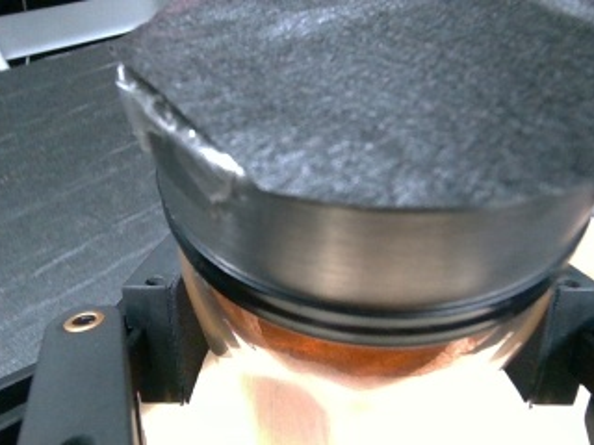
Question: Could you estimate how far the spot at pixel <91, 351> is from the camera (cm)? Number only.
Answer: 6.3

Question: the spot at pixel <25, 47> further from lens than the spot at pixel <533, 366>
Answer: yes

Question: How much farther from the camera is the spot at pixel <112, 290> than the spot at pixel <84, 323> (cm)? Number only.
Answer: 29.6

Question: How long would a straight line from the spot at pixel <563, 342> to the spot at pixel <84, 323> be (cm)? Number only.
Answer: 8.6

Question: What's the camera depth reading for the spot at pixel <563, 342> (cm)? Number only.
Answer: 7.2

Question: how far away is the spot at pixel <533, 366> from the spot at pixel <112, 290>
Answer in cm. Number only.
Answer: 36.2

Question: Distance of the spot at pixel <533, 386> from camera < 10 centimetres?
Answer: yes

